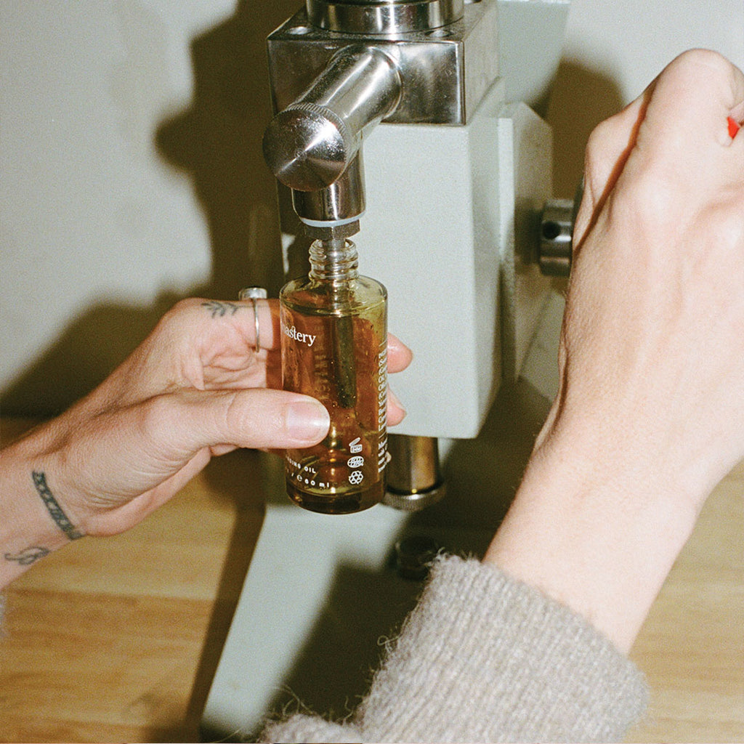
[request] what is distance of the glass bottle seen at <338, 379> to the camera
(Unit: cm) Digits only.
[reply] 53.7
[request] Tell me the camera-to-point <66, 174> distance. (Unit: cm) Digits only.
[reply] 78.2
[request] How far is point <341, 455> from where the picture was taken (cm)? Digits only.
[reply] 54.6
